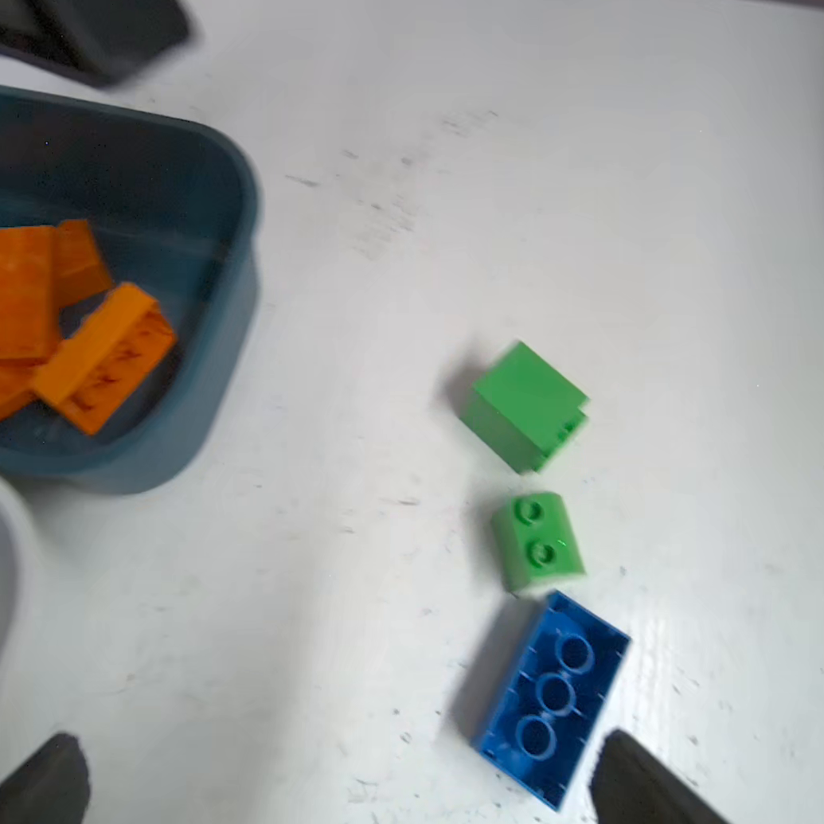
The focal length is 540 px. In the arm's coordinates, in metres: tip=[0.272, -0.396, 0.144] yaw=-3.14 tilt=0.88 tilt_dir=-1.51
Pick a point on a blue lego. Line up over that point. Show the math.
Blue lego: pixel (533, 741)
Spot straight below the gripper: (354, 728)
Gap right in the image ≈ 0.065 m
Gap up in the image ≈ -0.003 m
Image right, in the arm's axes = (cos(yaw), sin(yaw)) = (cos(-3.14), sin(-3.14)) = (-1.000, -0.002)
Image up, in the arm's axes = (-sin(yaw), cos(yaw)) = (0.002, -1.000)
Move = gap right × image right + gap up × image up = 0.065 × (-1.000, -0.002) + (-0.003) × (0.002, -1.000) = (-0.065, 0.003) m
Goal = tip + move = (0.272, -0.396) + (-0.065, 0.003) = (0.207, -0.393) m
Distance to move = √((-0.065)² + 0.003²) = 0.065 m
Lined up already (within 0.02 m)? 0.065 ≥ 0.02, so no
